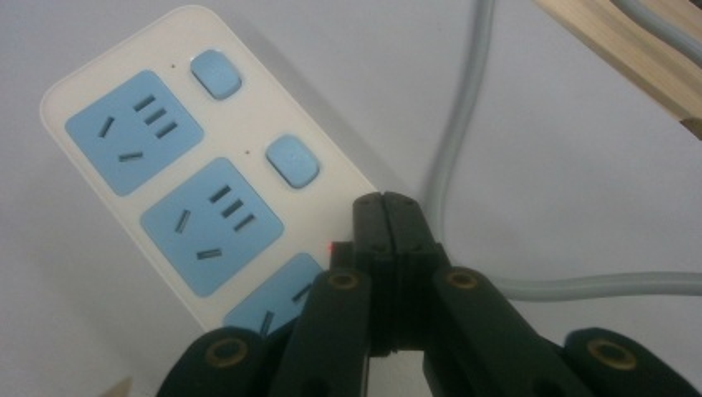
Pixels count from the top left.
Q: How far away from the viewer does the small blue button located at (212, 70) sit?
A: 12.7 centimetres
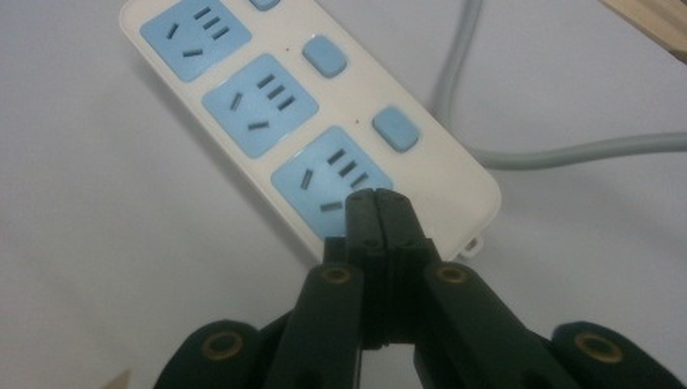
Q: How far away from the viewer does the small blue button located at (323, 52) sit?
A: 14.4 centimetres
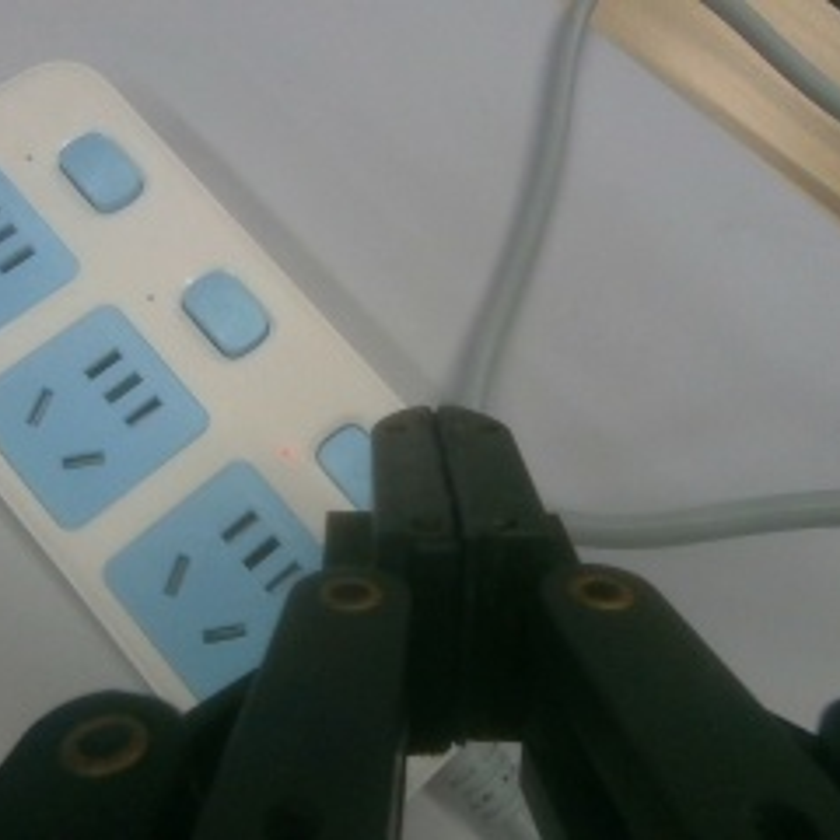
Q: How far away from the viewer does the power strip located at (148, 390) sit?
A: 15.0 centimetres
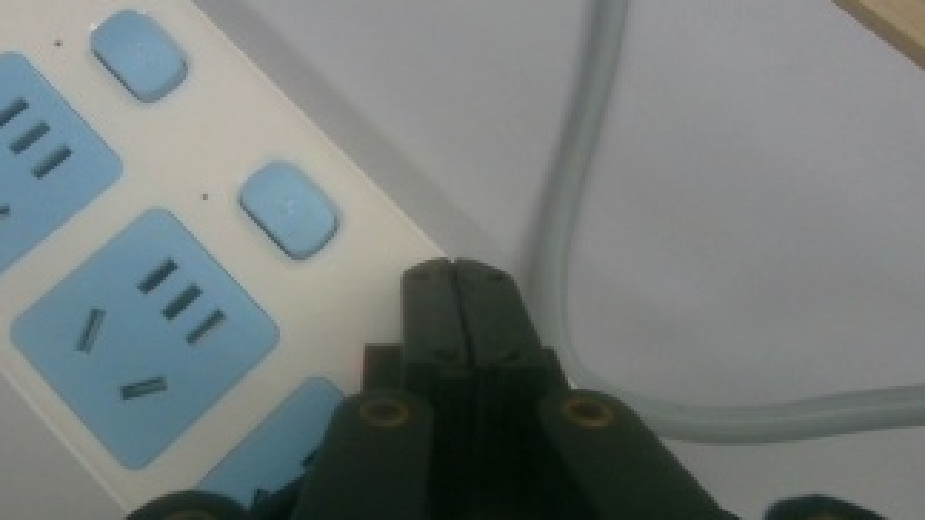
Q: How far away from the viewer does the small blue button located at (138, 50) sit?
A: 11.9 centimetres
